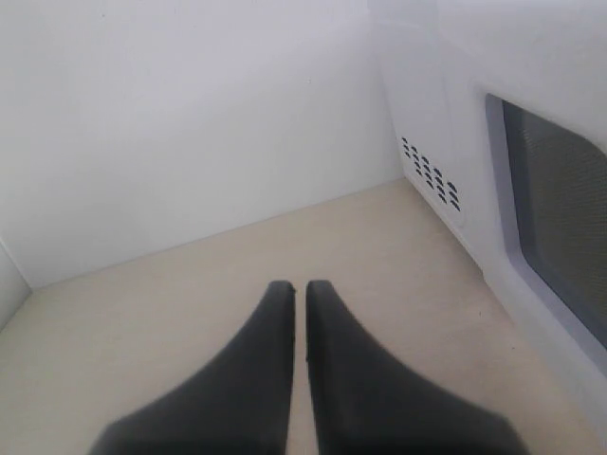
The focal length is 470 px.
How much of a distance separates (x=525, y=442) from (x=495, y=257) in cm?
14.4

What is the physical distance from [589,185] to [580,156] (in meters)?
0.02

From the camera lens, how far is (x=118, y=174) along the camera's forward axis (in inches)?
25.68

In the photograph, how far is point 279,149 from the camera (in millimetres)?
659

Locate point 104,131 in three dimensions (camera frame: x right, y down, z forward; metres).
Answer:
(-0.262, -0.100, 0.625)

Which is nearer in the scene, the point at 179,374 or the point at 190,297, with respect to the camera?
the point at 179,374

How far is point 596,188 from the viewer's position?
242 millimetres

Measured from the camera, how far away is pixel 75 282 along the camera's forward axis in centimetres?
70.5

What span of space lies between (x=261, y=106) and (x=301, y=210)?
166 mm

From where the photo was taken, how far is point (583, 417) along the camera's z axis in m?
0.30

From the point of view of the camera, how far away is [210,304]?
54.6 centimetres

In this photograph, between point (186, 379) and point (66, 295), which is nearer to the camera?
point (186, 379)

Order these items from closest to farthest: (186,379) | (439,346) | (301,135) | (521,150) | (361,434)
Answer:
(361,434)
(521,150)
(439,346)
(186,379)
(301,135)

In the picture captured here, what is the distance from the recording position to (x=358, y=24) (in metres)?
0.60

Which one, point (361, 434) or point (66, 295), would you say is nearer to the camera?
point (361, 434)

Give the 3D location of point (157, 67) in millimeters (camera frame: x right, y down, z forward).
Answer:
(-183, -177, 597)

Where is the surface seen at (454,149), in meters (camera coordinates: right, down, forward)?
(0.133, -0.050, 0.408)

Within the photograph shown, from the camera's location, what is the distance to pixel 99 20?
56.7cm

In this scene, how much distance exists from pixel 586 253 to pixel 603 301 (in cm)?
2.9

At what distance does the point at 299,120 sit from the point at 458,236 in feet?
0.90

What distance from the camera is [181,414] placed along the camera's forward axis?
58 millimetres

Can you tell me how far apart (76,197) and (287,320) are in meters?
0.65

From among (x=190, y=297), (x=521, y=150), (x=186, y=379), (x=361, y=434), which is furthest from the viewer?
(x=190, y=297)
